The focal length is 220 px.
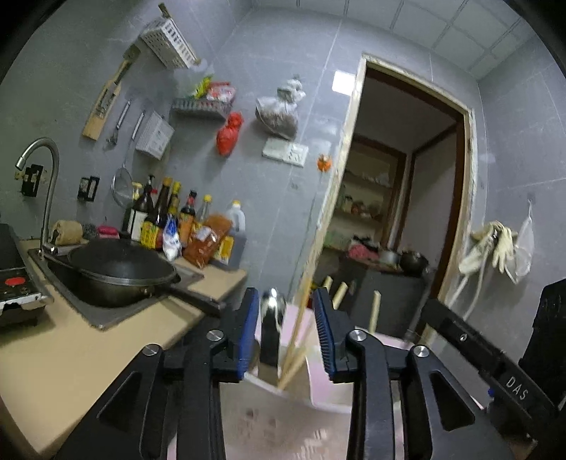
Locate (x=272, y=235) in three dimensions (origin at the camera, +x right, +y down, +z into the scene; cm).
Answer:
(-4.4, -1.2, 83.9)

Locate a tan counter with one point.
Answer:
[71, 354]

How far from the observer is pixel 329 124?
80.9 centimetres

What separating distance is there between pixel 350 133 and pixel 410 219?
4.117ft

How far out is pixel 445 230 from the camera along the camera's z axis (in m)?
1.12

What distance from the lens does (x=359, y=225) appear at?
2120 millimetres

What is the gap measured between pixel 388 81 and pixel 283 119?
0.75m

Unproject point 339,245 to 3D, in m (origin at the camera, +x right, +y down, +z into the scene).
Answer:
(0.545, 0.067, 2.089)

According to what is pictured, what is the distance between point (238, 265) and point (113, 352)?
0.62 m

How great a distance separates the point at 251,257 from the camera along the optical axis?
844mm

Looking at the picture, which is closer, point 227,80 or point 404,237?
point 227,80

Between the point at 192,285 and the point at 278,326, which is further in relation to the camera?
the point at 192,285

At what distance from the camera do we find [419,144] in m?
1.68

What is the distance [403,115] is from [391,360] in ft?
6.89

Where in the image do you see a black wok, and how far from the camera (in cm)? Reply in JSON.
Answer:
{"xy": [120, 276], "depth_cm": 33.9}

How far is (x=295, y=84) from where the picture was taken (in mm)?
742

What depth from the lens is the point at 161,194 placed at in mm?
650

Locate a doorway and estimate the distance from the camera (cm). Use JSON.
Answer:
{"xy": [407, 177], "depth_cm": 187.8}

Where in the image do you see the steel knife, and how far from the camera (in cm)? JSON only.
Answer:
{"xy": [271, 329], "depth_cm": 16.2}

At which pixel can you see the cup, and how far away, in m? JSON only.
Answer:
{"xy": [262, 384], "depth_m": 0.112}

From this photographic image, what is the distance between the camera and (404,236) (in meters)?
1.75

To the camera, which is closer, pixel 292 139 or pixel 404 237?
pixel 292 139
